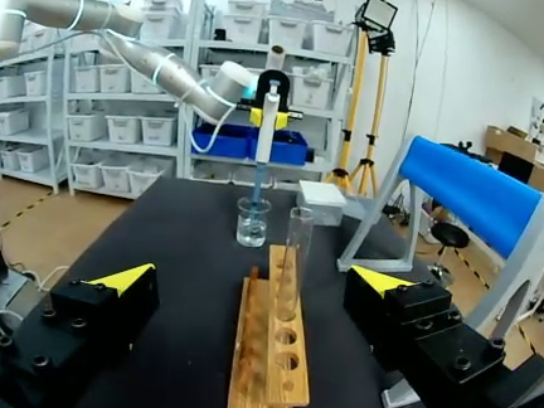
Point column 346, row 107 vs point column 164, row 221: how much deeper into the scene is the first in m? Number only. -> 1.23
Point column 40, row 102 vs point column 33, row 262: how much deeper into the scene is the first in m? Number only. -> 0.88
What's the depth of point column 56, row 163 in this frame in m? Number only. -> 1.96
